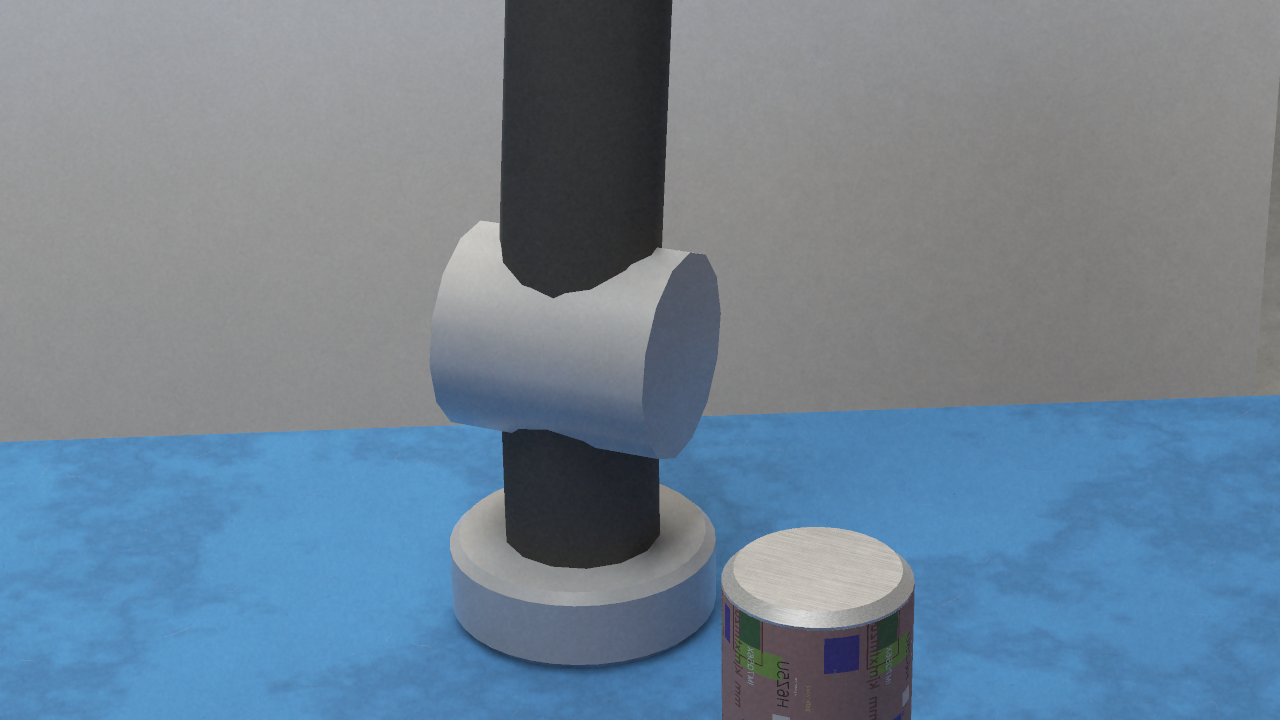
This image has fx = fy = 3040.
Q: Please tell me the depth of point [666, 425] as seen from the camera. Measure in metres.
A: Maybe 1.19 m.
Q: Which of point [918, 664] and point [484, 437] is at the front, depth-wise?
A: Point [918, 664] is closer.
Q: What's the z-distance of point [565, 21] from the camera? Measure in metres.
A: The depth is 1.13 m.
Q: Determine the distance from point [918, 664] to point [694, 386]. Measure in metres.
A: That's roughly 0.14 m.
Q: What distance is point [1206, 368] from the camera at? Measure in metres.
A: Roughly 1.74 m from the viewpoint.
Q: Distance from camera to point [694, 386]: does it exceed 2 m?
A: no
